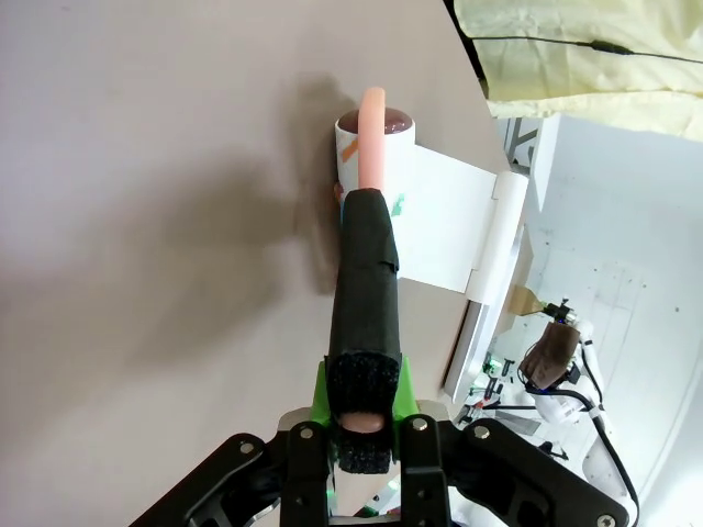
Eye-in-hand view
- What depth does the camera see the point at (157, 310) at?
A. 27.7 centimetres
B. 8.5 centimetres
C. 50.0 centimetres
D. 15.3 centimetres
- D.
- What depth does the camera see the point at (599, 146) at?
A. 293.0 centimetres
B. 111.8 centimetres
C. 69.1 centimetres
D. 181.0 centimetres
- A.
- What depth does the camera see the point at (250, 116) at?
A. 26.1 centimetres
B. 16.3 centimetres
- B.
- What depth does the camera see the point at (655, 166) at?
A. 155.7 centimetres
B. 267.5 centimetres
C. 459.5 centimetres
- B.
